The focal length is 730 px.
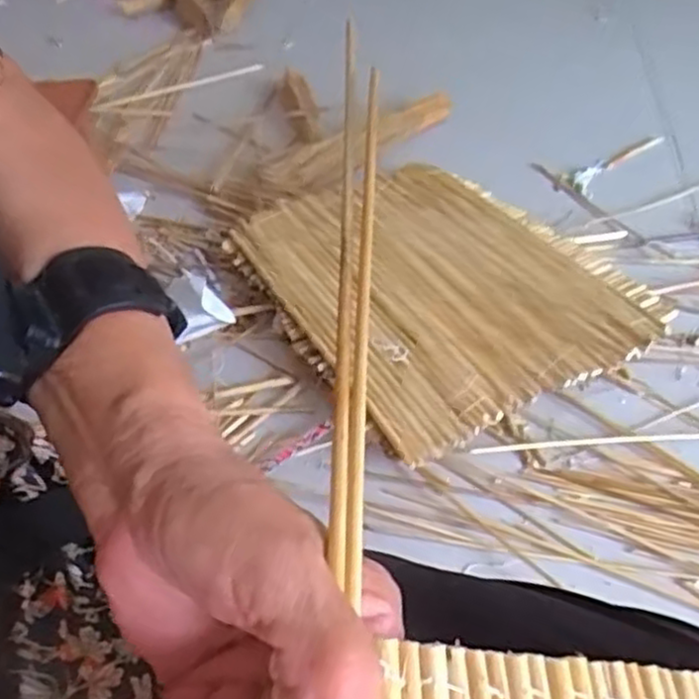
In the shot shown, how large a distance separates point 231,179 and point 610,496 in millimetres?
745

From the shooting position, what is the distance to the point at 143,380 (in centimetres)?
24.9

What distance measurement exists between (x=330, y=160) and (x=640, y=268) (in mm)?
460

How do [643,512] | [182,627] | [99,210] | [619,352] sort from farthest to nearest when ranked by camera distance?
[619,352] → [643,512] → [99,210] → [182,627]

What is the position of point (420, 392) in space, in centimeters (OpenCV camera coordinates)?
(8.1, 4.9, 84.4)

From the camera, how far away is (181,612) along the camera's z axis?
0.228 meters

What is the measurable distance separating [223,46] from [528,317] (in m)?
0.904

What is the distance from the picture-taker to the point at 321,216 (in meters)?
1.056

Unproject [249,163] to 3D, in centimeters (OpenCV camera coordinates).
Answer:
(-16.2, -30.1, 119.2)

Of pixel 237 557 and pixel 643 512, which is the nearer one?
pixel 237 557

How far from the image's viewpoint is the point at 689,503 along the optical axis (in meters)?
0.778

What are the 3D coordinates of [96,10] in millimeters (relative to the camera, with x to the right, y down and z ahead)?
(-561, -752, 1626)

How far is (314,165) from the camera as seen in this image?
1.089 metres

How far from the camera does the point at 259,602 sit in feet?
0.633

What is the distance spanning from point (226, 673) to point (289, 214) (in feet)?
2.895

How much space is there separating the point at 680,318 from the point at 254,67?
0.879m

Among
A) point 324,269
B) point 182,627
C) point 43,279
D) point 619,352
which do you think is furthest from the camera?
point 324,269

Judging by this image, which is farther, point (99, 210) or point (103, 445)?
point (99, 210)

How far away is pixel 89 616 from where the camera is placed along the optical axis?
312 millimetres

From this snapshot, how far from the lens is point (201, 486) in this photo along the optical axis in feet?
0.716

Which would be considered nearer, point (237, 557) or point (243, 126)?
point (237, 557)

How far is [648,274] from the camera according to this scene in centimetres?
100.5

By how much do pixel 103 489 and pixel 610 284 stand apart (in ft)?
2.742
